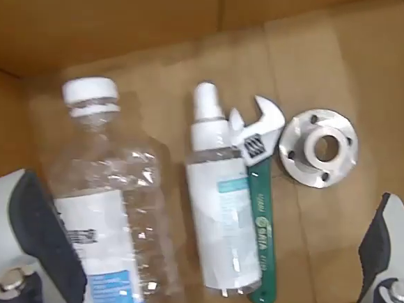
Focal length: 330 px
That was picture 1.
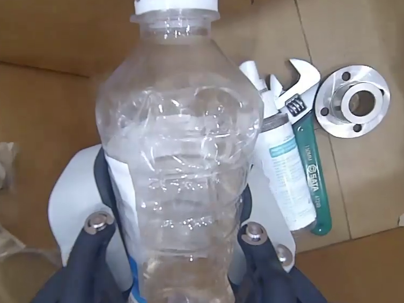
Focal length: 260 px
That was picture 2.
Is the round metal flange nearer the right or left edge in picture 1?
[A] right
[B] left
A
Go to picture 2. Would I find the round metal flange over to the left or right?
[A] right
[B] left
A
